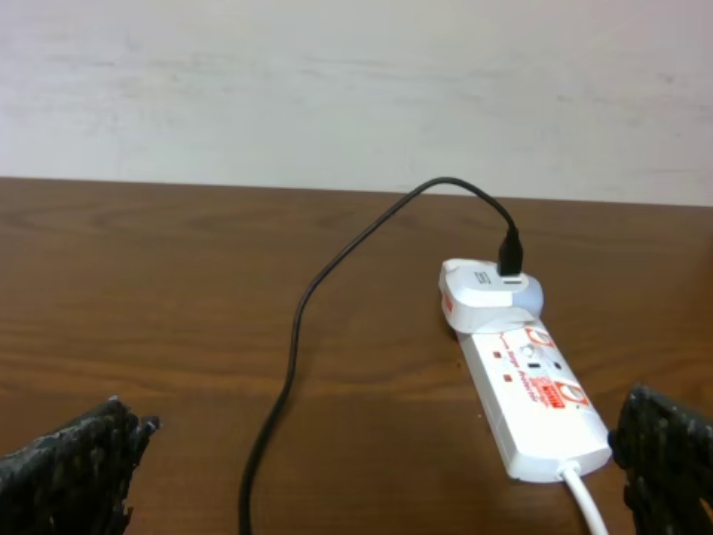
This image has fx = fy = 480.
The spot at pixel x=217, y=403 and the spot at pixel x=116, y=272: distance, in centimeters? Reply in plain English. In the real scene, the spot at pixel x=217, y=403 and the spot at pixel x=116, y=272 are separated by 19.4 cm, point to point.
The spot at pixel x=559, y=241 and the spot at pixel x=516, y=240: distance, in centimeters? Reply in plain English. In the real scene, the spot at pixel x=559, y=241 and the spot at pixel x=516, y=240 are separated by 22.7 cm, point to point.
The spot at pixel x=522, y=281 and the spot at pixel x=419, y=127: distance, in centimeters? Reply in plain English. In the real scene, the spot at pixel x=522, y=281 and the spot at pixel x=419, y=127 are separated by 30.1 cm, point to point.
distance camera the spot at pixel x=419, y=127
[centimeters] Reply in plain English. In this image, the depth of the spot at pixel x=419, y=127 is roughly 59.0 cm.
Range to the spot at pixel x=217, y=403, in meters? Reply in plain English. From the viewpoint of this photo, the spot at pixel x=217, y=403 is 0.317 m away.
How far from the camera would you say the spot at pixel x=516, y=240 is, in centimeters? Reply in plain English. Measured from the camera, the spot at pixel x=516, y=240 is 34.9 cm away.
